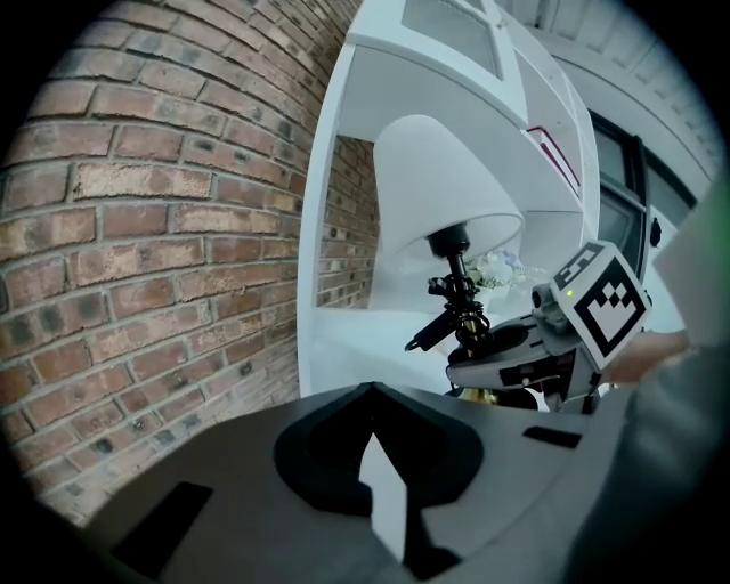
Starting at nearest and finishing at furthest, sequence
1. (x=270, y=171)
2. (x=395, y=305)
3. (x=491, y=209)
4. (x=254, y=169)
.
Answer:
(x=491, y=209)
(x=254, y=169)
(x=270, y=171)
(x=395, y=305)

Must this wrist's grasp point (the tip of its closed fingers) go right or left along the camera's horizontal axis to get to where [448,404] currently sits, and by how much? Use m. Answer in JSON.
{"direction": "right", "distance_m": 0.030}

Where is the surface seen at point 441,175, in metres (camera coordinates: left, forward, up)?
(-0.055, 0.107, 0.090)

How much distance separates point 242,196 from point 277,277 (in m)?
0.207

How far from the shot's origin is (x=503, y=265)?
1.021ft

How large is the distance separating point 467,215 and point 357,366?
33.2 centimetres

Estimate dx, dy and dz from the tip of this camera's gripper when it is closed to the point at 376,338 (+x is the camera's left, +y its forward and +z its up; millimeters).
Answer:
(-15, 348, -65)

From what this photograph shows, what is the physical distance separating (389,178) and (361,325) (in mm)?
361

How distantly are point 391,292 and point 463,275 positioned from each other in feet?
2.796

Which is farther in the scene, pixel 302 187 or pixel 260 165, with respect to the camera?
pixel 302 187

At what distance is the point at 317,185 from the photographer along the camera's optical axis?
14.0cm

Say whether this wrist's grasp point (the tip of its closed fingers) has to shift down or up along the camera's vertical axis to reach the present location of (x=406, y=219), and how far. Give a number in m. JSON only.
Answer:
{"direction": "up", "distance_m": 0.114}

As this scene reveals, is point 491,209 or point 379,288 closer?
point 491,209

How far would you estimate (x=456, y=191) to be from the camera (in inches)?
4.06

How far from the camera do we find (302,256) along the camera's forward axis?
0.517 feet

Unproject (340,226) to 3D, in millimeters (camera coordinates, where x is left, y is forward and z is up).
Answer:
(102, 599, 250)

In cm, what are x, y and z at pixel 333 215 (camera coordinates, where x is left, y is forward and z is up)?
(11.8, 54.7, 27.2)

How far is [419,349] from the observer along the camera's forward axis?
0.433 meters

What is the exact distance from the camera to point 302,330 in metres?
0.180

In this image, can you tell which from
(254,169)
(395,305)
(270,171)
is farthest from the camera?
(395,305)

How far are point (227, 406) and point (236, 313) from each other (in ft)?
0.827

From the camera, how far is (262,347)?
40.8 cm

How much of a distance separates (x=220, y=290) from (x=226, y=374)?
0.665ft

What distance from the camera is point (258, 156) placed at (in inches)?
10.28

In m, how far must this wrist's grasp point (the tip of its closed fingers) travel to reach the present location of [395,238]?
0.108

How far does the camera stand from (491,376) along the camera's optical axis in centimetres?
12.6
